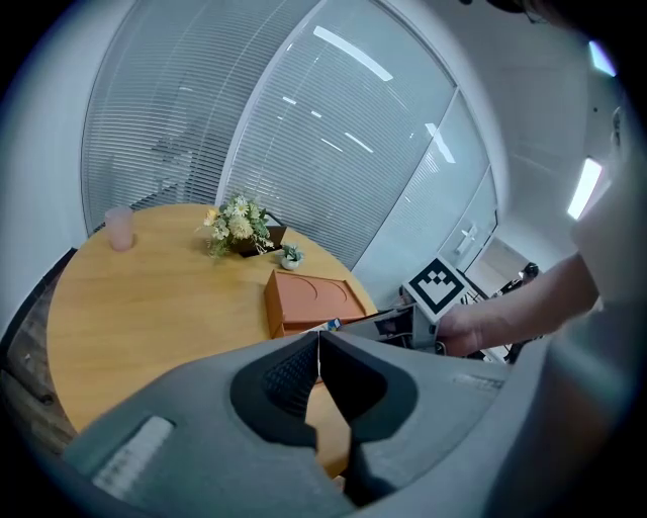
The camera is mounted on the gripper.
> Give me the range from the camera to the point at <217, 333>. Give it in millimeters.
246
> does the point at <211, 199> sit further than 300 millimetres away from the lens
Write 1 for yes and 0 for no.
1
> What distance is the point at <442, 253> from the camera at (millimeters)?
1784
> Distance of the point at <221, 371> relative to the point at <442, 253> (millimeters)?
2418
> How far is the point at <313, 284> from the point at <229, 333> (millimeters)?
236
> Is it more than 600 millimetres from the camera to the point at <313, 284>? Write 1 for yes and 0 for no.
0
> depth from camera for the point at <229, 333>
Give it in millimeters.
260
